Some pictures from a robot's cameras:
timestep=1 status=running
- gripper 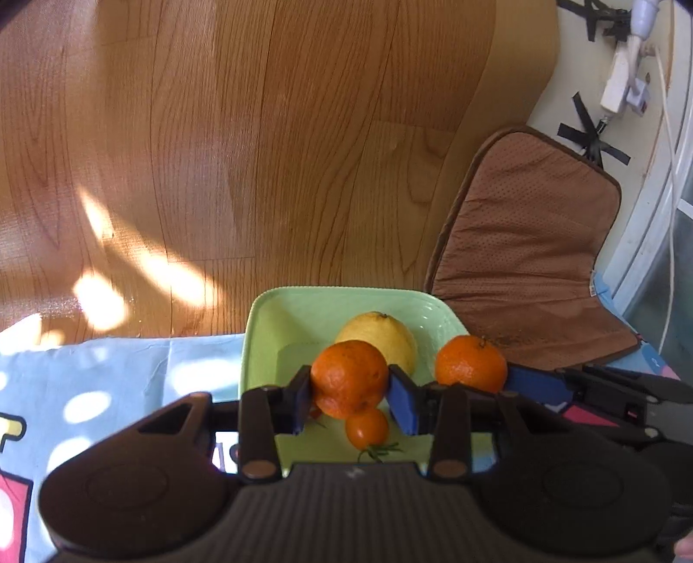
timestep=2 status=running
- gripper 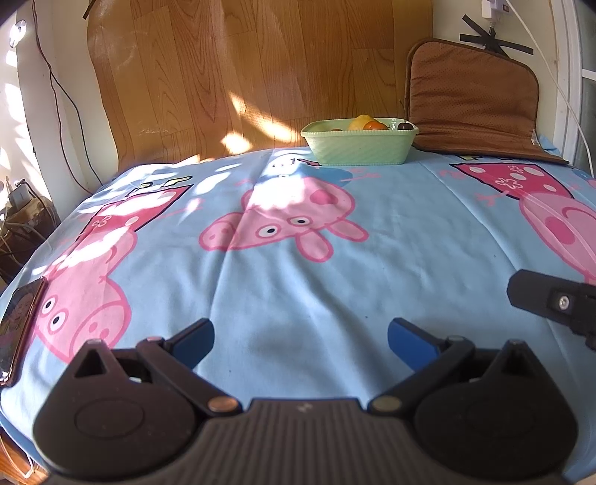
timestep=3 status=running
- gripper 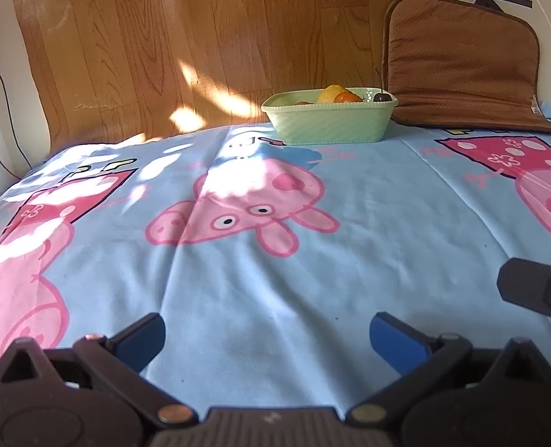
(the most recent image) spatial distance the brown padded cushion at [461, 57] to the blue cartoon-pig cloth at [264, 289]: 57.6 centimeters.
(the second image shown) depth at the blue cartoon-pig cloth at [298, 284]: 19.4 centimeters.
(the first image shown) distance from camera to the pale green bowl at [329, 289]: 27.9 centimeters.
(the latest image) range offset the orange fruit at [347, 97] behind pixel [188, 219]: 10.2 centimeters.
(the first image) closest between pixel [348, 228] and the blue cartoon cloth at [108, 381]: The blue cartoon cloth at [108, 381].
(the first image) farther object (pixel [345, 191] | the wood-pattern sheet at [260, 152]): Pixel [345, 191].
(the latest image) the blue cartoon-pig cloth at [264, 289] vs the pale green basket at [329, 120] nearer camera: The blue cartoon-pig cloth.
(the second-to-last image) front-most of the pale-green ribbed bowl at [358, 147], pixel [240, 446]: Pixel [240, 446].
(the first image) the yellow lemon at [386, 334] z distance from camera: 22.6 centimeters.
